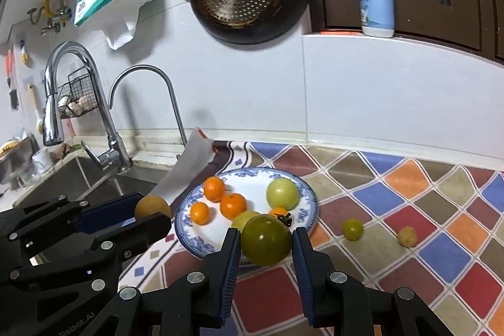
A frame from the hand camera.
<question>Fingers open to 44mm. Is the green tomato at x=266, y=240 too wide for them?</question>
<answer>No</answer>
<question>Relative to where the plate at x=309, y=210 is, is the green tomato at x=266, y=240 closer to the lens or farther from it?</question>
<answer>Closer</answer>
